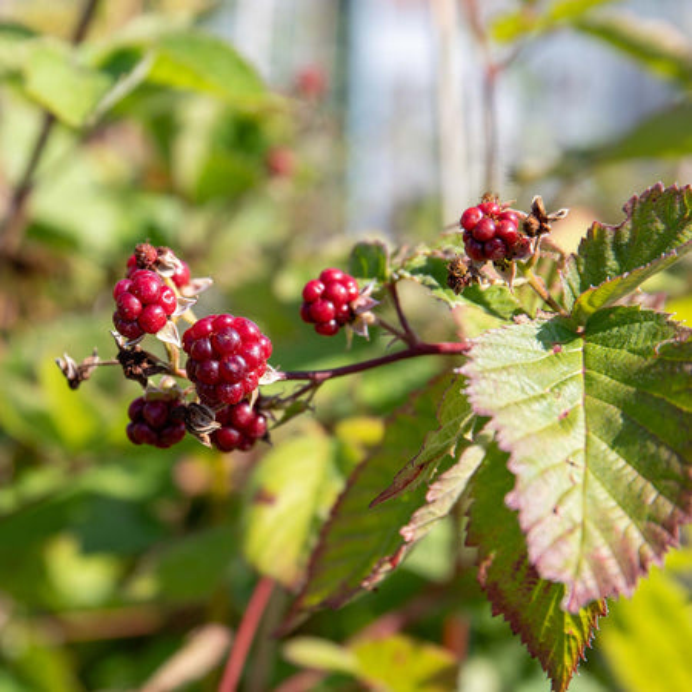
[INFO] the red unripe blackberry @ 225,357 aperture needed: 1.4 cm.
[INFO] measured depth of the green leaf @ 363,525: 23.1 cm.
[INFO] depth to the red unripe blackberry @ 225,357: 19.0 cm.
